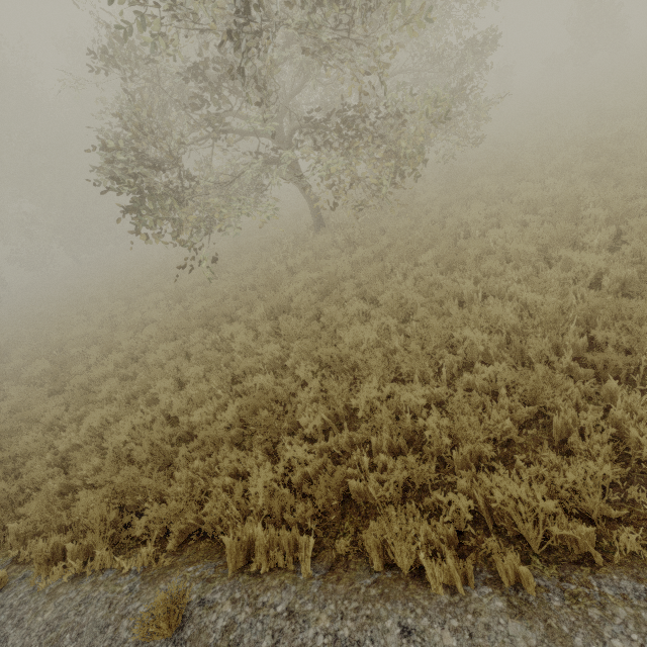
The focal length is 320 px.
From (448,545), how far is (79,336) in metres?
14.7

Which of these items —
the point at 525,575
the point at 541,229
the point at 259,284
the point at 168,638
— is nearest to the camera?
the point at 525,575

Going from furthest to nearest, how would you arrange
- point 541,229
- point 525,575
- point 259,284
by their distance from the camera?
point 259,284 → point 541,229 → point 525,575

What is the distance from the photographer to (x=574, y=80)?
22797 millimetres

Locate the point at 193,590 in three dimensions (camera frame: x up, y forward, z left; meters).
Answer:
(-2.76, 3.34, 1.34)

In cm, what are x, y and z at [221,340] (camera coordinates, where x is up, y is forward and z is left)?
(-46, 884, 278)

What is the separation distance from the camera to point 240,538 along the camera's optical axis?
3676 millimetres

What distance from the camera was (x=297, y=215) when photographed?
57.2 ft

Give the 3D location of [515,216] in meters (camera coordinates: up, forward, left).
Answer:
(2.70, 8.18, -4.84)

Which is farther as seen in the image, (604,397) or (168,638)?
(604,397)

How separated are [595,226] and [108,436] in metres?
11.1

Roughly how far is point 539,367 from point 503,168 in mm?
10483

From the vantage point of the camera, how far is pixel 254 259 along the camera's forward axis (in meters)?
12.7

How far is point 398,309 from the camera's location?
6465 millimetres

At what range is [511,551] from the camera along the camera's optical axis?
302 cm

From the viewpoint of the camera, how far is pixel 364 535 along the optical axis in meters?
3.25

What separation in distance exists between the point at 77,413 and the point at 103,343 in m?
3.93

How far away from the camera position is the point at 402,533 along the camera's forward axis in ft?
10.0

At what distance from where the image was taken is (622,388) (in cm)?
399

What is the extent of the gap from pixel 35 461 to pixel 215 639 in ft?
20.3

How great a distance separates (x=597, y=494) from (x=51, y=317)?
23.2 m

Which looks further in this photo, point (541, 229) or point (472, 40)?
point (472, 40)
